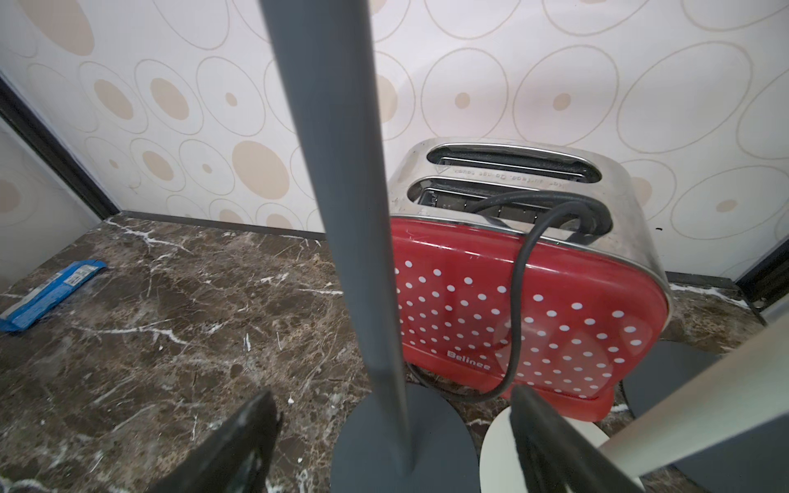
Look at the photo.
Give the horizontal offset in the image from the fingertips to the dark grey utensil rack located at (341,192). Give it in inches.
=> left: 0.5 in
